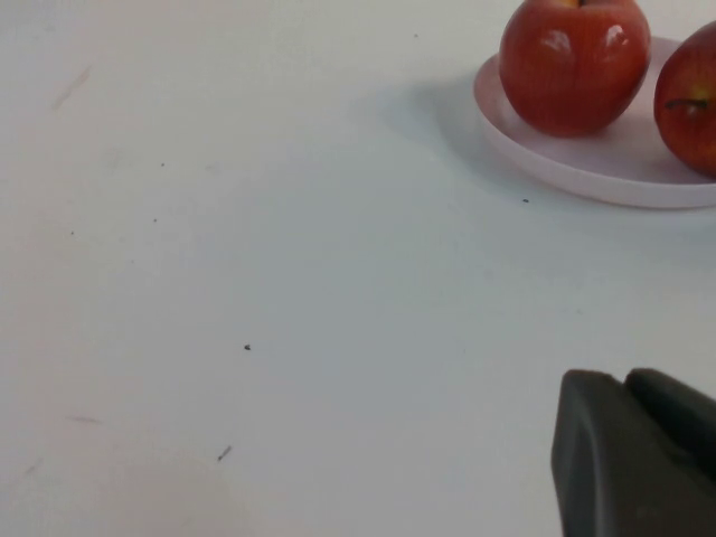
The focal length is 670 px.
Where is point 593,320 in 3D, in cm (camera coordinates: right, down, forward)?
(10.1, 1.8, 28.7)

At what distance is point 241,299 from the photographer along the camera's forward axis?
30.5cm

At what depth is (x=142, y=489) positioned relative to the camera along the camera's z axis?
235 millimetres

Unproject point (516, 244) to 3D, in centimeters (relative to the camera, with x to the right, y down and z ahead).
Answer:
(7.8, -1.6, 32.6)

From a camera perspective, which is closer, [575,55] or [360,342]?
[360,342]

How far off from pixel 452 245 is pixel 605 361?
0.303 ft

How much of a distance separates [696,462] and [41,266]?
12.29 inches

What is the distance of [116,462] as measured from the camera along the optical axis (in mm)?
244

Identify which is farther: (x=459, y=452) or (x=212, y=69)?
(x=212, y=69)

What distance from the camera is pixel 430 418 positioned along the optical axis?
25.2cm

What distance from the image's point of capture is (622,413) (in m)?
0.095

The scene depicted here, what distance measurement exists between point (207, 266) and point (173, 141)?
0.124 m

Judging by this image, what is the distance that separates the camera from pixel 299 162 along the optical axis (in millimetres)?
389

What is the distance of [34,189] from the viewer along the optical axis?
0.378m

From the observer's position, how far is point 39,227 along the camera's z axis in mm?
351

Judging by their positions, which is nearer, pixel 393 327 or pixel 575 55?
pixel 393 327

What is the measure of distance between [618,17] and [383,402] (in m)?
0.234
